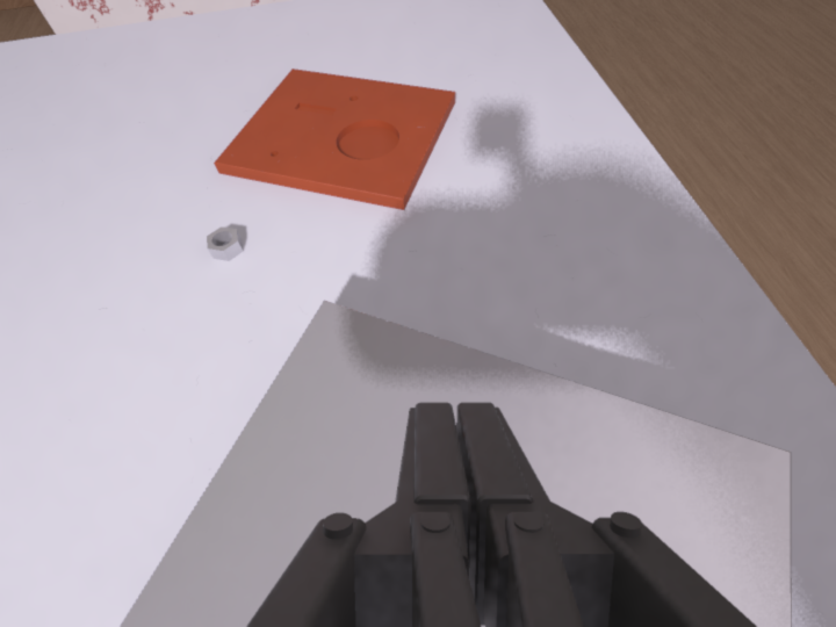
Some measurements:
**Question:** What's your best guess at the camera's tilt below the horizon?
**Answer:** 56°

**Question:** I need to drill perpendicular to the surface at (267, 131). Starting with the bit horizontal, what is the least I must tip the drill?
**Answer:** 90°

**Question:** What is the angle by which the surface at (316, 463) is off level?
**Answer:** 0°

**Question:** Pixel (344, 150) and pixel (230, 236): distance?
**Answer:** 4.3 inches

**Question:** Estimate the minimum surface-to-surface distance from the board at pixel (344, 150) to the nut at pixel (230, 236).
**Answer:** 2.1 inches

